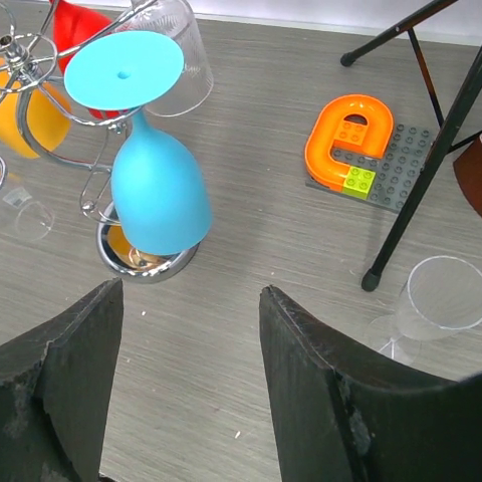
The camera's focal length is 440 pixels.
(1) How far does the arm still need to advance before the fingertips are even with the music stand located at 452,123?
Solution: 25.1 centimetres
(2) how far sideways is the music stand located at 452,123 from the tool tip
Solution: right by 23.5 centimetres
